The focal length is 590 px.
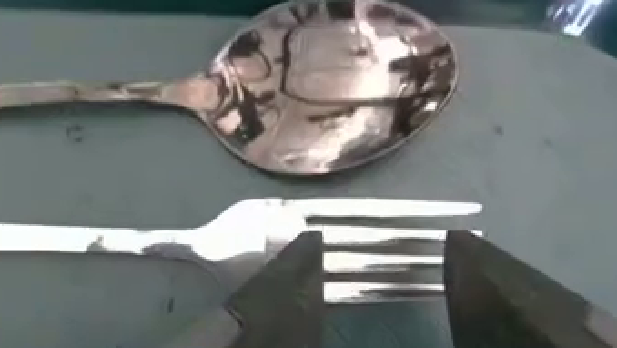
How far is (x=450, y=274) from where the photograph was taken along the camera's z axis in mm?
100

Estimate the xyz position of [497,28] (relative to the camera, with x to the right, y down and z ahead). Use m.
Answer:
(0.044, -0.034, 0.135)

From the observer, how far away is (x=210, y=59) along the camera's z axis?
13.0cm

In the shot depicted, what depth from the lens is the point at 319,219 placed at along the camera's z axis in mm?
124

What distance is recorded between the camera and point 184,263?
0.396 feet

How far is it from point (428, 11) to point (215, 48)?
0.162 ft

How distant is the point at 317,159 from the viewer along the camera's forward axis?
12.3 cm

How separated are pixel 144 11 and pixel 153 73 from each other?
0.050 ft

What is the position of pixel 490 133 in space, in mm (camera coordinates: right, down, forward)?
(40, -9, 129)

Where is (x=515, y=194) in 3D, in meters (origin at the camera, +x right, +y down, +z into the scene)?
(0.045, 0.004, 0.126)

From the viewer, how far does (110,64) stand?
0.13 meters

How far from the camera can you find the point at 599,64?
0.441ft

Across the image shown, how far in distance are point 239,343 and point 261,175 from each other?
6.3 centimetres

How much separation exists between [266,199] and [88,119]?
0.138ft

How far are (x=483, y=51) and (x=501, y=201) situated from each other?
3.5 centimetres

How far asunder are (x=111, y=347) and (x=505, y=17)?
111 mm

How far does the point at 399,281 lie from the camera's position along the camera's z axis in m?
0.12

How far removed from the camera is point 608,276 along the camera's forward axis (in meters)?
0.12
